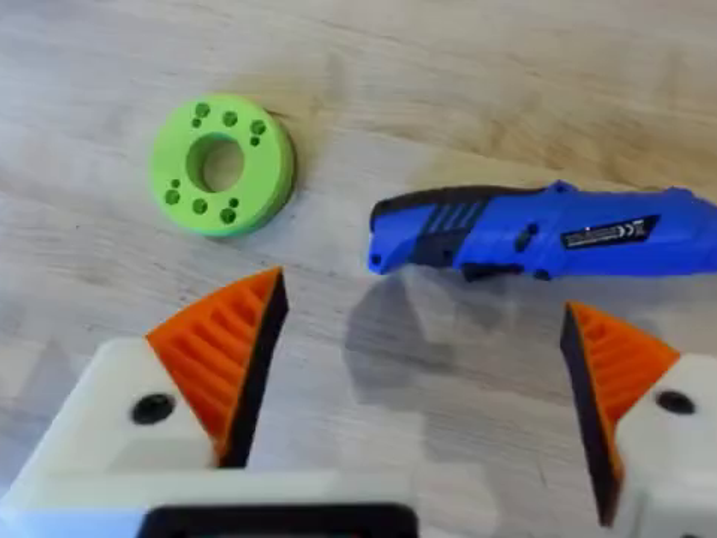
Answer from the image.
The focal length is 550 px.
* **straight-line distance the green disc at (x=220, y=166) to the screwdriver at (x=562, y=232):** 21.9 cm
* **closest to lens, the green disc at (x=220, y=166) or the screwdriver at (x=562, y=232):** The screwdriver
* **distance from camera to the spot at (x=647, y=138):** 31.1 cm
* **viewer distance to the spot at (x=157, y=201):** 35.4 cm
